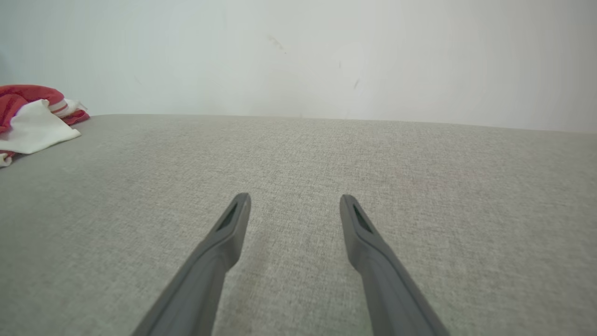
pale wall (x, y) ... 326,56
